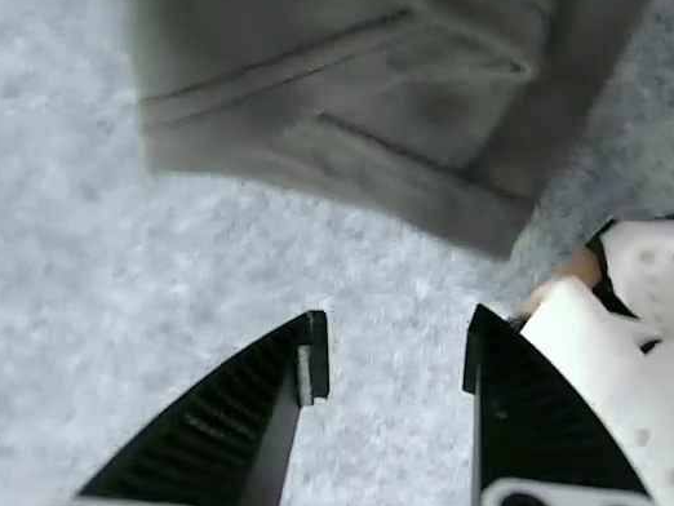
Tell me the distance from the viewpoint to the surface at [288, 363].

4.6 inches

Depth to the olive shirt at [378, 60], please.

6.6 inches

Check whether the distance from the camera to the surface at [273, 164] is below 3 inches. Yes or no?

No

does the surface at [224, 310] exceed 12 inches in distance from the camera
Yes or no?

No

